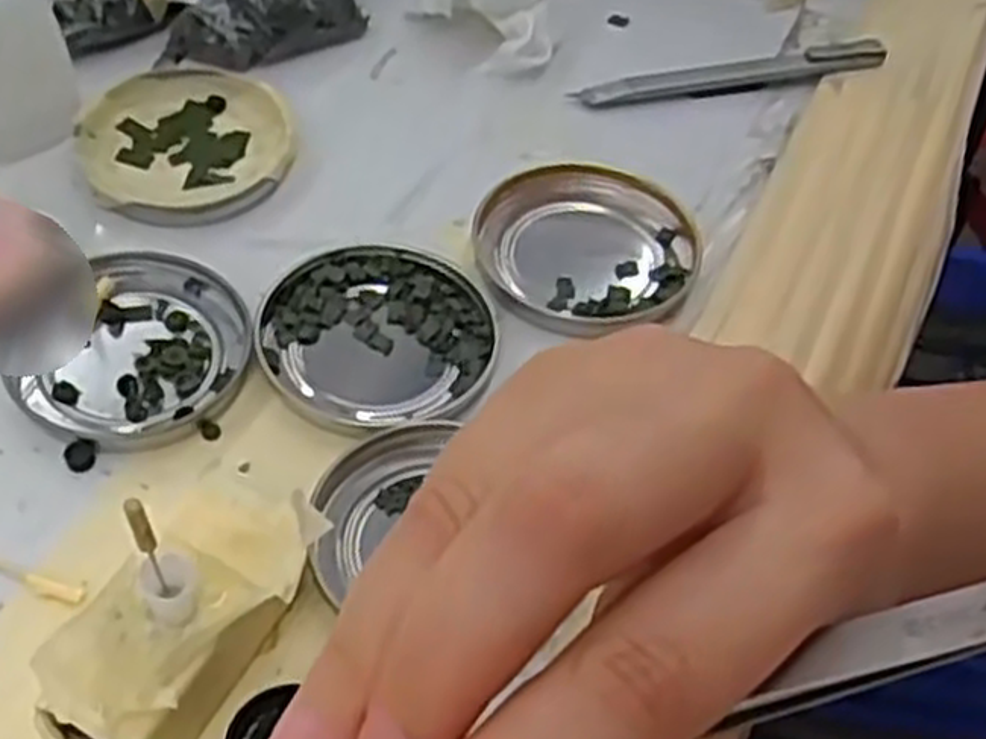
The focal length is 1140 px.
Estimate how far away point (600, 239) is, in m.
0.40
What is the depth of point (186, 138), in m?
0.43
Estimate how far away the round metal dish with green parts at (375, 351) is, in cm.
38.3
